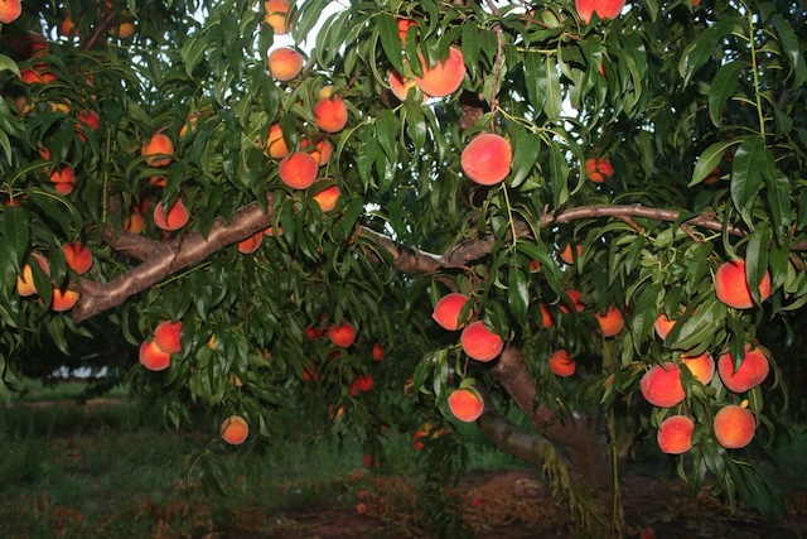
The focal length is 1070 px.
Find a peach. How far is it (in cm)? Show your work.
Location: (738, 285)
Endpoints: (715, 275), (767, 298)
Span in pixels = √((767 − 715)² + (298 − 275)²) = 57 px
Physical span ≈ 7.3 cm
Depth = focal length × physical span ÷ span in pixels = 1070 × 7.3 ÷ 57 = 137.0 cm
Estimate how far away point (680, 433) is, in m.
1.540
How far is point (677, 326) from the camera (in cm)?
141.2
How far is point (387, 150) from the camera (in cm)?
127.5
